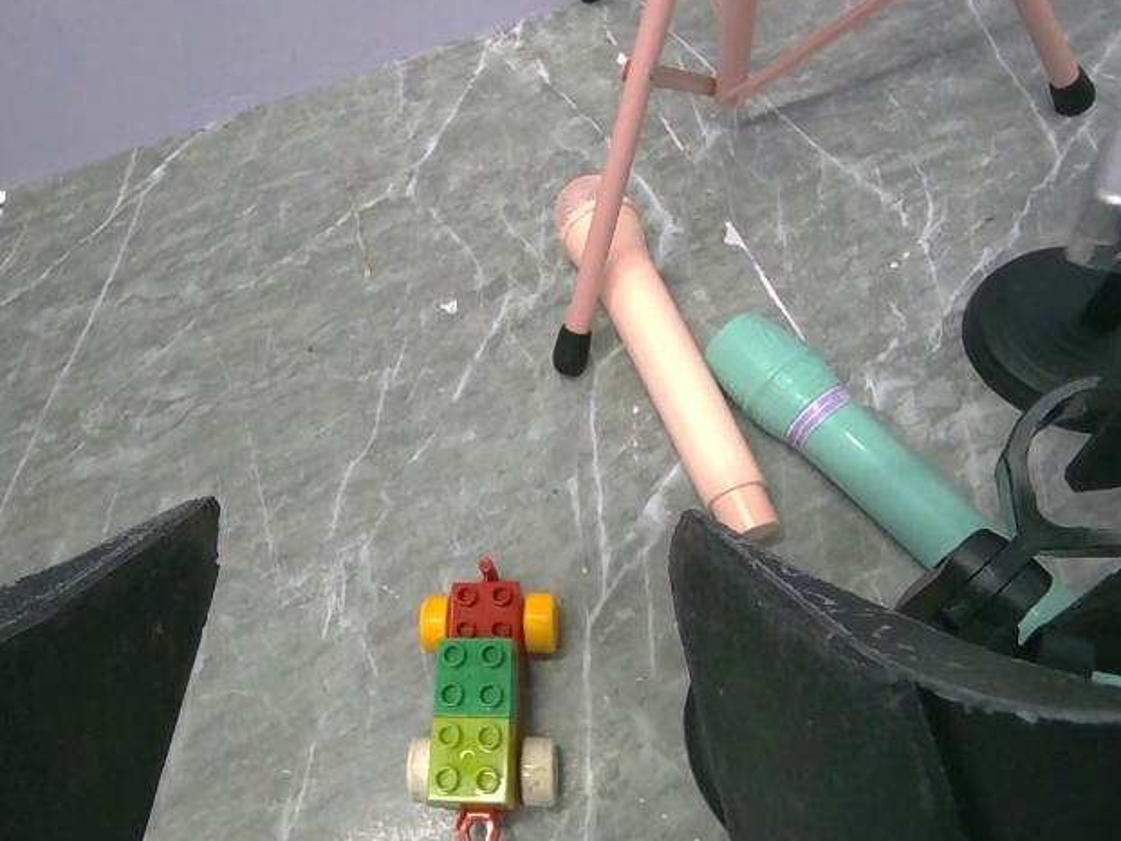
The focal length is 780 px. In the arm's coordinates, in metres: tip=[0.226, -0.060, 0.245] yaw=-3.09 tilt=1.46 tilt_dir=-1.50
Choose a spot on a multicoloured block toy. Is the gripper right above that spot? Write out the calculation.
Multicoloured block toy: at (479, 769)
Going straight down, the gripper lands at: (545, 740)
Gap right in the image ≈ -0.023 m
Gap up in the image ≈ -0.015 m
Image right, in the arm's axes = (cos(yaw), sin(yaw)) = (cos(-3.09), sin(-3.09)) = (-0.999, -0.052)
Image up, in the arm's axes = (-sin(yaw), cos(yaw)) = (0.052, -0.999)
Move = gap right · image right + gap up · image up = -0.023 · (-0.999, -0.052) + (-0.015) · (0.052, -0.999) = (0.022, 0.016) m
Target = tip + move = (0.226, -0.060) + (0.022, 0.016) = (0.248, -0.044) m
Length of the move = √(0.022² + 0.016²) = 0.027 m
Lined up (within 0.02 m)? 0.027 ≥ 0.02, so no
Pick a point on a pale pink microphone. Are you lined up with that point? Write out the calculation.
Pale pink microphone: at (638, 304)
Going straight down, the gripper lands at: (545, 740)
Gap right in the image ≈ 0.060 m
Gap up in the image ≈ 0.215 m
Image right, in the arm's axes = (cos(yaw), sin(yaw)) = (cos(-3.09), sin(-3.09)) = (-0.999, -0.052)
Image up, in the arm's axes = (-sin(yaw), cos(yaw)) = (0.052, -0.999)
Move = gap right · image right + gap up · image up = 0.060 · (-0.999, -0.052) + 0.215 · (0.052, -0.999) = (-0.049, -0.218) m
Target = tip + move = (0.226, -0.060) + (-0.049, -0.218) = (0.177, -0.278) m
Length of the move = √((-0.049)² + (-0.218)²) = 0.223 m
Lined up (within 0.02 m)? 0.223 ≥ 0.02, so no
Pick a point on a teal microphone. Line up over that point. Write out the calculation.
Teal microphone: at (777, 378)
Going straight down, the gripper lands at: (545, 740)
Gap right in the image ≈ 0.120 m
Gap up in the image ≈ 0.158 m
Image right, in the arm's axes = (cos(yaw), sin(yaw)) = (cos(-3.09), sin(-3.09)) = (-0.999, -0.052)
Image up, in the arm's axes = (-sin(yaw), cos(yaw)) = (0.052, -0.999)
Move = gap right · image right + gap up · image up = 0.120 · (-0.999, -0.052) + 0.158 · (0.052, -0.999) = (-0.112, -0.164) m
Target = tip + move = (0.226, -0.060) + (-0.112, -0.164) = (0.114, -0.224) m
Length of the move = √((-0.112)² + (-0.164)²) = 0.199 m
Lined up already (within 0.02 m)? 0.199 ≥ 0.02, so no
